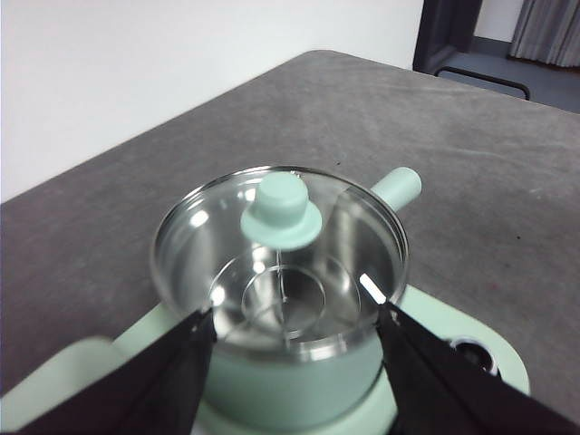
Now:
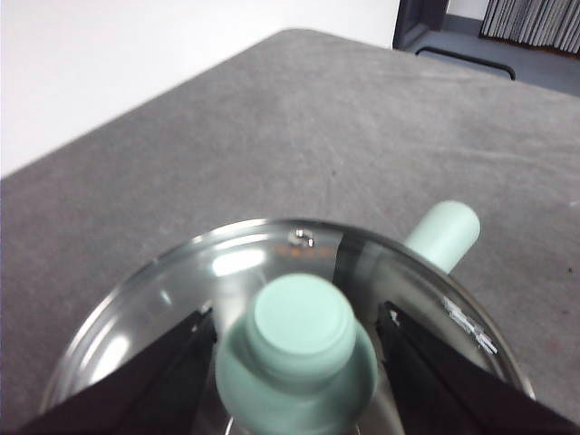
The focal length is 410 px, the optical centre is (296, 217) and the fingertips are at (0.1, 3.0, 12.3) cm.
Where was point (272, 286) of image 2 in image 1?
[269, 175]
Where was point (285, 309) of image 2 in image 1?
[275, 185]
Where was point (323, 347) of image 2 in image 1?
[291, 196]
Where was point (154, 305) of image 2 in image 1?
[217, 207]
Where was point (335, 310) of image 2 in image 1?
[299, 187]
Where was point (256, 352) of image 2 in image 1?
[259, 204]
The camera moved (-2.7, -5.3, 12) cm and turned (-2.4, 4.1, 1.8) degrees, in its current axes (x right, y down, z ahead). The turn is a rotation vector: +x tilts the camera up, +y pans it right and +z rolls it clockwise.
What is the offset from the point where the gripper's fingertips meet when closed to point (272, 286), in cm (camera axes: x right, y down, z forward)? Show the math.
In image 1: (269, 175)
Lens distortion: small
With the camera's turn undone = (269, 175) rotated by (2.4, -4.1, -1.8) degrees = (238, 159)
Shift in y = 159 - 286 = -127 px
Pixels from centre = 159 - 217 = -58 px
Depth = (focal length * move down - pixels from centre * move ahead) / shift = (410 * (-5.3) - (-58) * 12) / (-127) = (-2173 - (-696)) / (-127) = -1477 / (-127) = 11.6 cm
Right of the camera = (x - centre x) * depth / focal length = (272 - 296) * 11.6 / 410 = -0.7 cm
Down from the camera = (y - centre y) * depth / focal length = (286 - 217) * 11.6 / 410 = 2.0 cm
From the fingertips = (right, down, depth) - fingertips = (-0.7, 2.0, 11.6) - (0.1, 3.0, 12.3) = (-0.8, -1.0, -0.7) cm
Is that point where the fingertips would close? maybe
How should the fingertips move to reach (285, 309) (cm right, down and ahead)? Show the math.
In image 1: (275, 185)
Lens distortion: small
With the camera's turn undone = (275, 185) rotated by (2.4, -4.1, -1.8) degrees = (244, 169)
Shift in y = 169 - 309 = -140 px
Pixels from centre = 169 - 217 = -48 px
Depth = (focal length * move down - pixels from centre * move ahead) / shift = (410 * (-5.3) - (-48) * 12) / (-140) = (-2173 - (-576)) / (-140) = -1597 / (-140) = 11.4 cm
Right of the camera = (x - centre x) * depth / focal length = (285 - 296) * 11.4 / 410 = -0.3 cm
Down from the camera = (y - centre y) * depth / focal length = (309 - 217) * 11.4 / 410 = 2.6 cm
From the fingertips = (right, down, depth) - fingertips = (-0.3, 2.6, 11.4) - (0.1, 3.0, 12.3) = (-0.4, -0.4, -0.9) cm
Is that point where the fingertips would close? yes
